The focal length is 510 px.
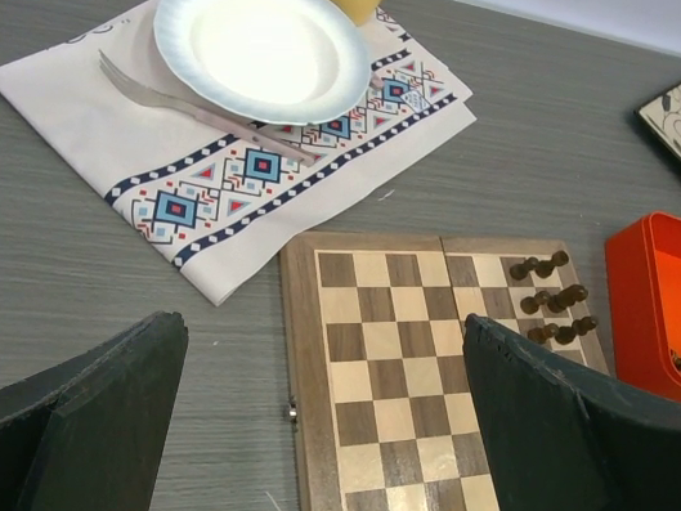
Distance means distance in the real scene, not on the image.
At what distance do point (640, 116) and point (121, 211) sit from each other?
632 mm

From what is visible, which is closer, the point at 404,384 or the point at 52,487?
the point at 52,487

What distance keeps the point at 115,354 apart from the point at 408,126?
482mm

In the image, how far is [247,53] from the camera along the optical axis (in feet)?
1.645

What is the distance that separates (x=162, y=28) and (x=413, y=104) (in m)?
0.266

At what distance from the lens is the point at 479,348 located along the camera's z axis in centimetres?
13.4

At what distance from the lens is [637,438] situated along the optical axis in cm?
6.7

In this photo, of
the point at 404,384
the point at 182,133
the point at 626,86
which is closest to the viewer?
the point at 404,384

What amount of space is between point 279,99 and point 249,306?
0.209 meters

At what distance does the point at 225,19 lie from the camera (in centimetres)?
50.3

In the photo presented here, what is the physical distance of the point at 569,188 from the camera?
1.899 ft

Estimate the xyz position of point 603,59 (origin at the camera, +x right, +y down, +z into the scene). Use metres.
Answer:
(0.372, -0.277, 0.719)

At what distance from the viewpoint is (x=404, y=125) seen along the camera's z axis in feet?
1.780

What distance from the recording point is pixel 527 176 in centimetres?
56.7

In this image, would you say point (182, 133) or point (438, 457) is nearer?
point (438, 457)

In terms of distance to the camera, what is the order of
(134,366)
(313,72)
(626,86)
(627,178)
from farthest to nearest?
(626,86)
(627,178)
(313,72)
(134,366)

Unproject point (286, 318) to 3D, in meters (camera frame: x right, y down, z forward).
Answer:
(-0.043, 0.050, 0.400)

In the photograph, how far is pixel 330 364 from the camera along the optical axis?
0.378 m

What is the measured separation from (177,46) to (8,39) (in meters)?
0.152

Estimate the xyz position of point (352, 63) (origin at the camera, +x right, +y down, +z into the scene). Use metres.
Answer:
(0.011, -0.193, 0.510)

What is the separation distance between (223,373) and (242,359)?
0.018 meters

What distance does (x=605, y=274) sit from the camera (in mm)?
537

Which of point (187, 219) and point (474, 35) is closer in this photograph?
point (187, 219)
